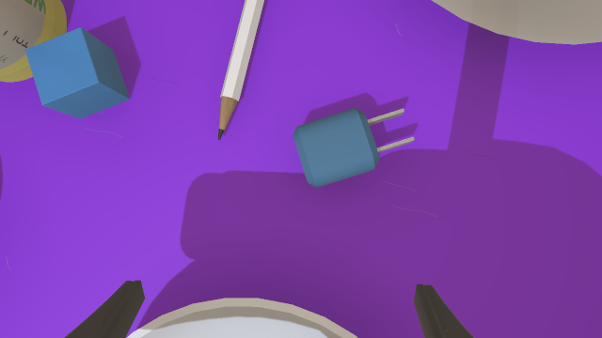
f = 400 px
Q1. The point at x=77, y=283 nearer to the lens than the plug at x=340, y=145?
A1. no

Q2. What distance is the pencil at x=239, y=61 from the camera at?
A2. 18 cm

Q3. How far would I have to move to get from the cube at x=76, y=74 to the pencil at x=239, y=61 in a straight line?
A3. 7 cm

